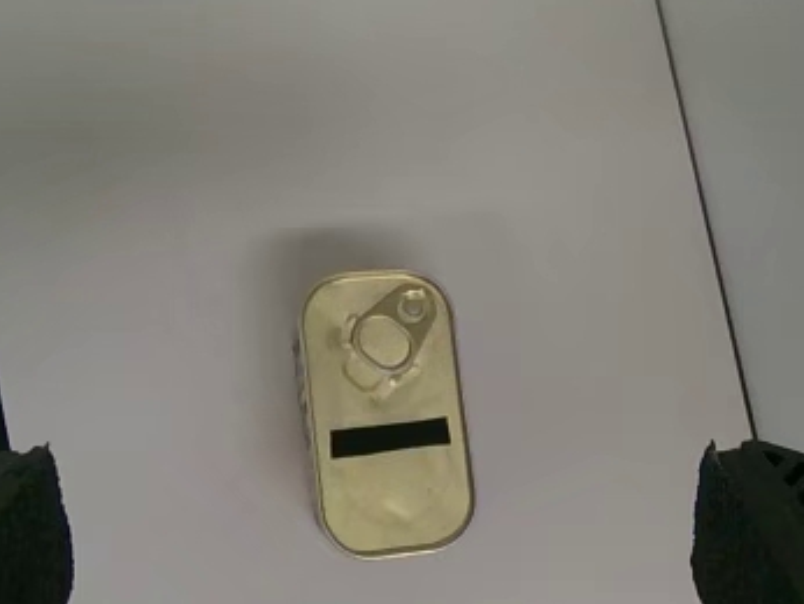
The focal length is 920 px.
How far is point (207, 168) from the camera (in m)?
0.364
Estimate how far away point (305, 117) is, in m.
0.376
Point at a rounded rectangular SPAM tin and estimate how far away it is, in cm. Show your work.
Position in the image: (389, 484)
Opposite edges: (366, 269), (400, 555)
Size in pixels = √((400 - 366)² + (555 - 269)²) = 288 px
True size ≈ 10.2 cm
Distance = focal length × true size / size in pixels = 920 × 10.2 / 288 = 32.6 cm
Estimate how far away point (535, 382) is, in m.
0.388
